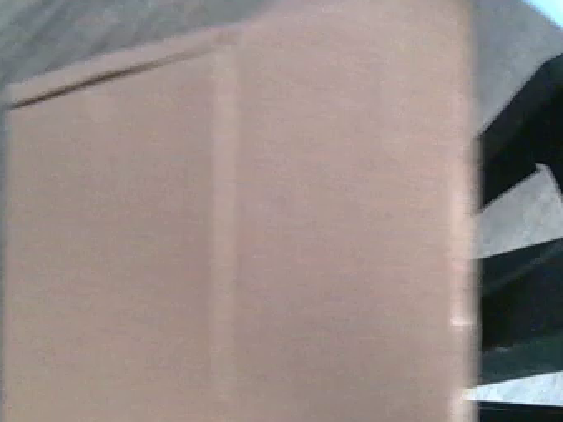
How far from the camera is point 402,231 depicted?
109 mm

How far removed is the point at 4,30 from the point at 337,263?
168mm

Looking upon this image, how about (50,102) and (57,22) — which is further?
(57,22)

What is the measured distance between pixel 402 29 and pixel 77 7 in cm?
15.5

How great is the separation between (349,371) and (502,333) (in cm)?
2.7

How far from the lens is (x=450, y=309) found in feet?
0.339

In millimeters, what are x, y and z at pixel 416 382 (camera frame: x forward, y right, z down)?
(105, 22, 28)

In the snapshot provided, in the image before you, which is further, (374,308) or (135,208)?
(135,208)

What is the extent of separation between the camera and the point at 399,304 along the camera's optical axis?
108mm

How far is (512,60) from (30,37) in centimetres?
18.7

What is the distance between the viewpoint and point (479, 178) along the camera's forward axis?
15.6 cm

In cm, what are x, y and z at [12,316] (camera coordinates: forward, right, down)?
(19.4, -8.1, 3.2)

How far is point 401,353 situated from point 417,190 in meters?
0.027

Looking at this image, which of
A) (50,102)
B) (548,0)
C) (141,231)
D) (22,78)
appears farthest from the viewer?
(22,78)

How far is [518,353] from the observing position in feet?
0.356

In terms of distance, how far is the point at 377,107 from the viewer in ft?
0.374

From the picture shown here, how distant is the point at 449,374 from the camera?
103 mm

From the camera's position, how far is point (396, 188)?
0.111m

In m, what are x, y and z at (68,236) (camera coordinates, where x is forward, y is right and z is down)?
(0.177, -0.058, 0.007)

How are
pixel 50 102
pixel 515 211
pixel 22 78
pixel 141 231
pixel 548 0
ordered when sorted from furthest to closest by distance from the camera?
1. pixel 515 211
2. pixel 22 78
3. pixel 50 102
4. pixel 141 231
5. pixel 548 0

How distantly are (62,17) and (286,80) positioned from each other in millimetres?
138

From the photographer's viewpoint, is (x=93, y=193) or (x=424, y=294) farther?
(x=93, y=193)

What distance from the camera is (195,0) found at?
0.243m
